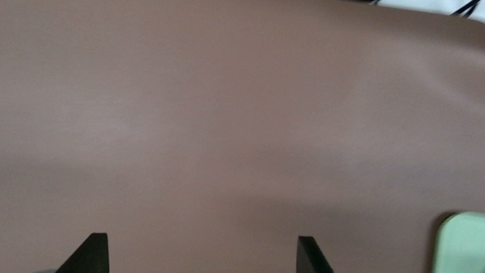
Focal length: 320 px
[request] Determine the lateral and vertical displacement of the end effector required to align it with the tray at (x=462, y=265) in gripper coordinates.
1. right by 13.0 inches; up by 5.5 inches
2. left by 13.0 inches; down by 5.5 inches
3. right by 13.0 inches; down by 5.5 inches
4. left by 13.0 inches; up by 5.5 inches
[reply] 3.
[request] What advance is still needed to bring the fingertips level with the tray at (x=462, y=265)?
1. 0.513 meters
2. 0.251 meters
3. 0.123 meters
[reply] 2.
